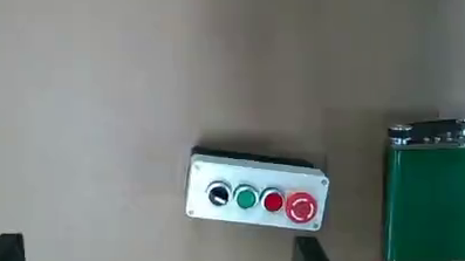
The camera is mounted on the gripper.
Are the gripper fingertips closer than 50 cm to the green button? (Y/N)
Y

